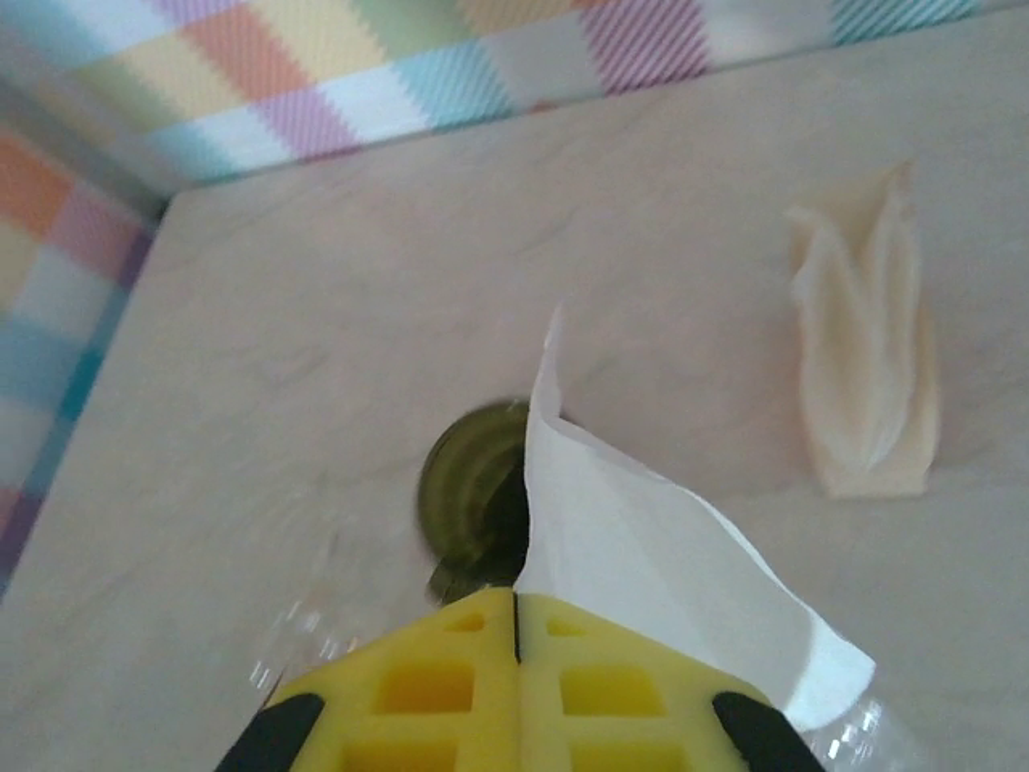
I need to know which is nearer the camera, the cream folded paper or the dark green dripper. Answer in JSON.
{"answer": "cream folded paper"}
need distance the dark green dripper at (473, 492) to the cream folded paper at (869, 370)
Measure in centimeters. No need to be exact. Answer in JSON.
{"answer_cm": 22}
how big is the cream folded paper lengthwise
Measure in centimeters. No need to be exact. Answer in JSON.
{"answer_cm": 17}
